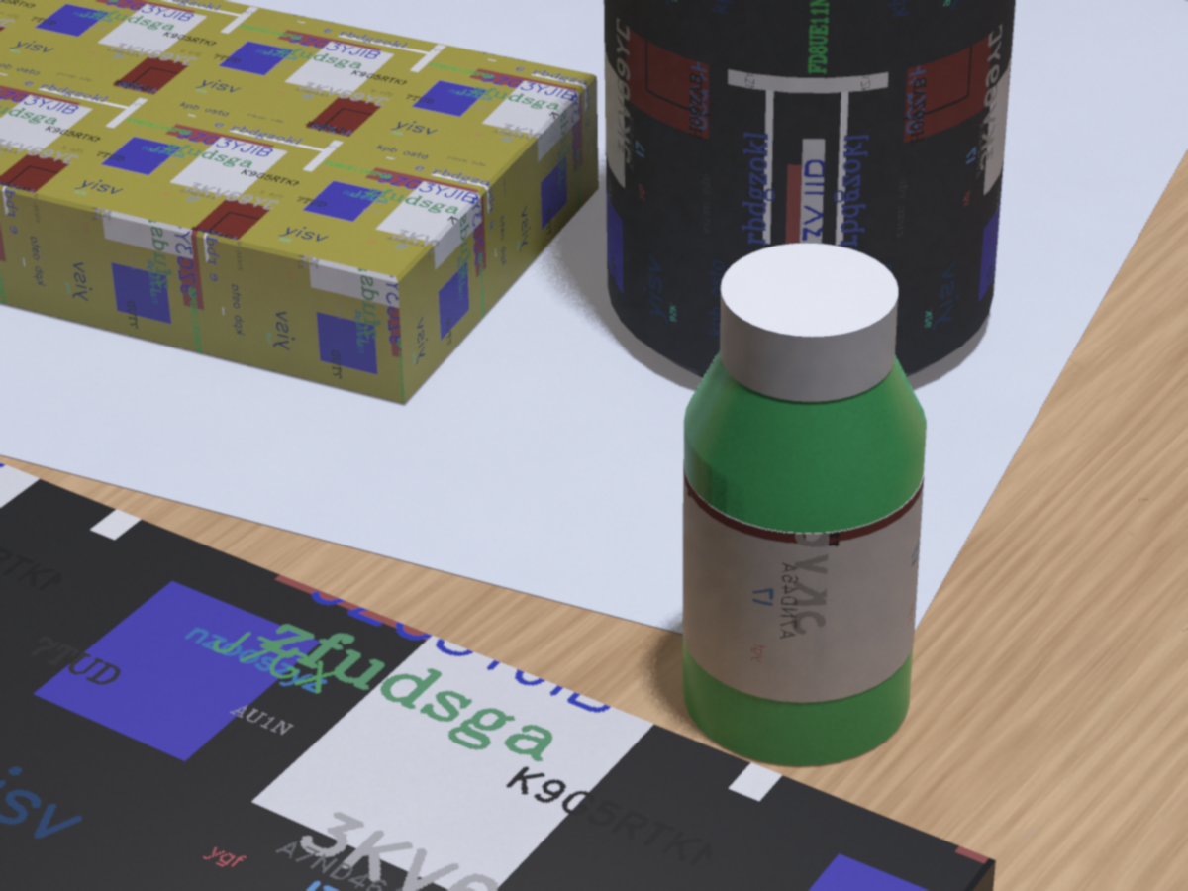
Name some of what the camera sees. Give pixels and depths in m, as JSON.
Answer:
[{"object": "bottle", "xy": [802, 513], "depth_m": 0.501}]

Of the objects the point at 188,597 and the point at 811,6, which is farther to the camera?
the point at 811,6

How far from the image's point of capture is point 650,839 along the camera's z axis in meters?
0.441

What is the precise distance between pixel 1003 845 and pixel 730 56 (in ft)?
0.550

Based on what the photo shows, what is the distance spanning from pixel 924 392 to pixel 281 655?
202mm

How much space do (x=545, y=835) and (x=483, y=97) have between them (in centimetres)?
27.4

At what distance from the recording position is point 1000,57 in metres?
0.605

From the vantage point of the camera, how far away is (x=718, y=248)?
609 millimetres

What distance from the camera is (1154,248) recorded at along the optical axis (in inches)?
26.79

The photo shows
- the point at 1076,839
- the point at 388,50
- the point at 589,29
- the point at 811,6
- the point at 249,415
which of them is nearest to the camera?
the point at 1076,839

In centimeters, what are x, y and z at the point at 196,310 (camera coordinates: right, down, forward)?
(-8.6, -2.9, 64.1)

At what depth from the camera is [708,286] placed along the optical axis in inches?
24.23

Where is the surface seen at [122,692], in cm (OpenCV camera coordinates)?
(-7.5, 3.9, 47.1)

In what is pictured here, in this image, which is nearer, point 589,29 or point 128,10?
point 128,10

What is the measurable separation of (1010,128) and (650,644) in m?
0.222

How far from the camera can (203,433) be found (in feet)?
2.044

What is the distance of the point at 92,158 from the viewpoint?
656 millimetres

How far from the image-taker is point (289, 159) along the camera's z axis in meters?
0.655
